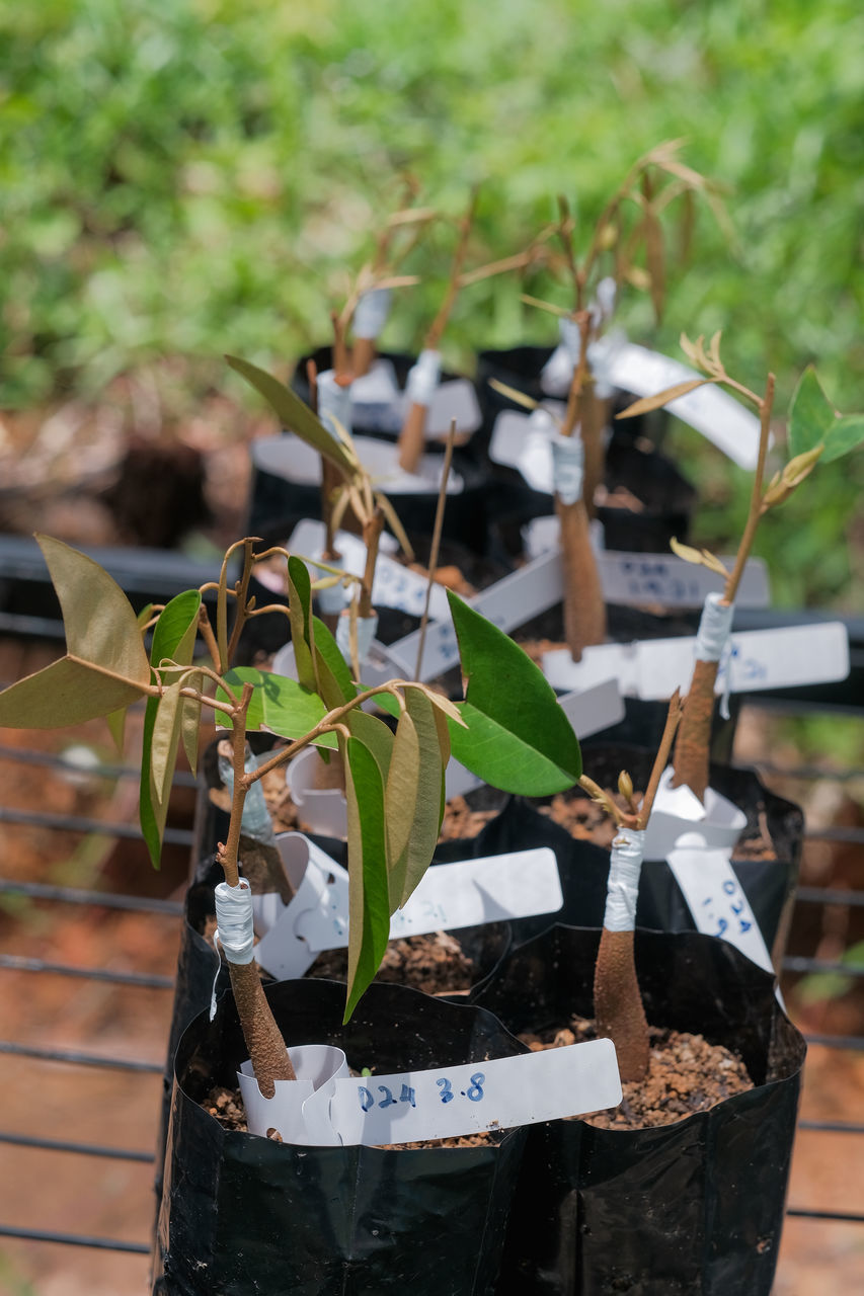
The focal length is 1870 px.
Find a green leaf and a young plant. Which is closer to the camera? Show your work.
Green leaf: at (365, 870), depth ≈ 53.1 cm
Young plant: at (586, 324), depth ≈ 77.4 cm
Compare the depths: 53.1 < 77.4
Answer: green leaf
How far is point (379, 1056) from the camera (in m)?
0.648
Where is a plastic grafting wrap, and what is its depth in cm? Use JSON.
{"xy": [716, 639], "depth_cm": 71.7}
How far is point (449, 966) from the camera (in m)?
0.713
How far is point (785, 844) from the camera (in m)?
0.767
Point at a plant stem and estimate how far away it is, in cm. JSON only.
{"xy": [707, 669], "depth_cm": 72.6}
